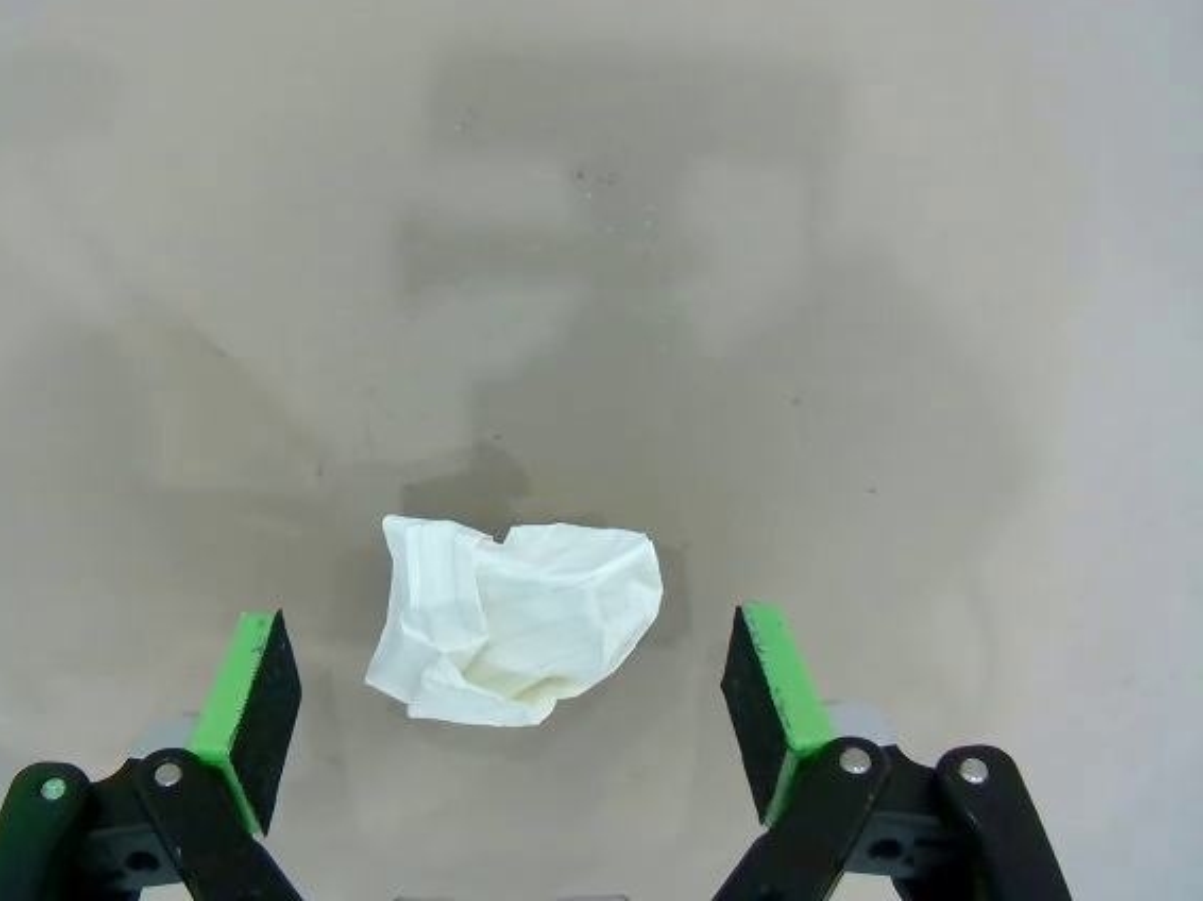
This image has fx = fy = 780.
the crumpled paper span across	5 cm.
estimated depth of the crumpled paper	13 cm.
